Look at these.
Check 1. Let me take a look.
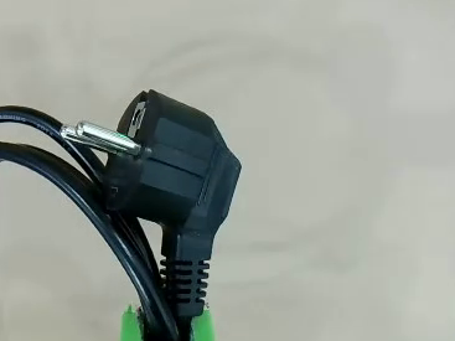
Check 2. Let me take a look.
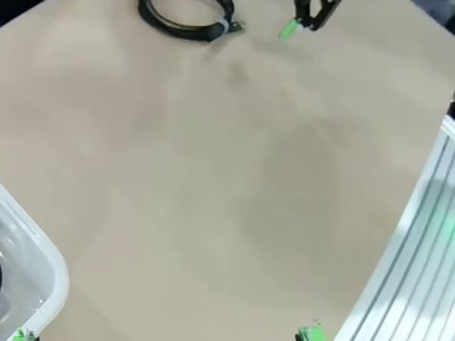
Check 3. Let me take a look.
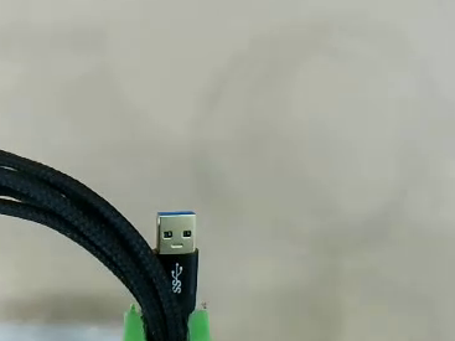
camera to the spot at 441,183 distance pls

306 millimetres

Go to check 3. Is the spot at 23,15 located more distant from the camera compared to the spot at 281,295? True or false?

false

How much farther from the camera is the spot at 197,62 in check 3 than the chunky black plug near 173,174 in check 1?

174 millimetres

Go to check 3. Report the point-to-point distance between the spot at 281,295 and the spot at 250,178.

98 millimetres

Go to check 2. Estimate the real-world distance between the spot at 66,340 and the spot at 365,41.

690 millimetres

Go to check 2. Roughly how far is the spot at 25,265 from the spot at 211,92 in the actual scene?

332 millimetres

